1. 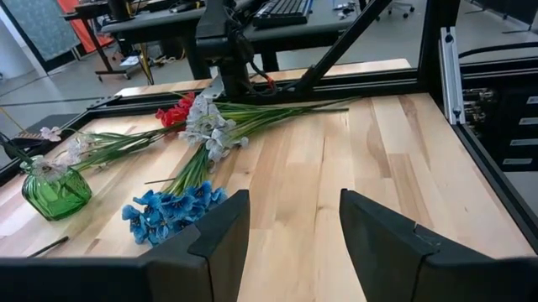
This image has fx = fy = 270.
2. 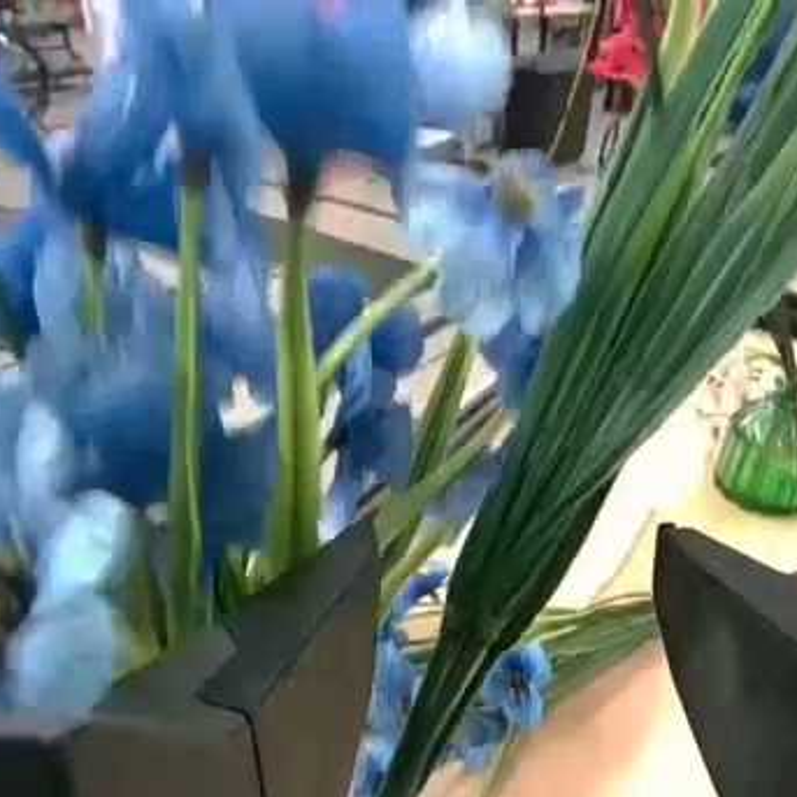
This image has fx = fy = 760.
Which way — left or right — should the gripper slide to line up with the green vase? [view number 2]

right

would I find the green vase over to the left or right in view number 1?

left

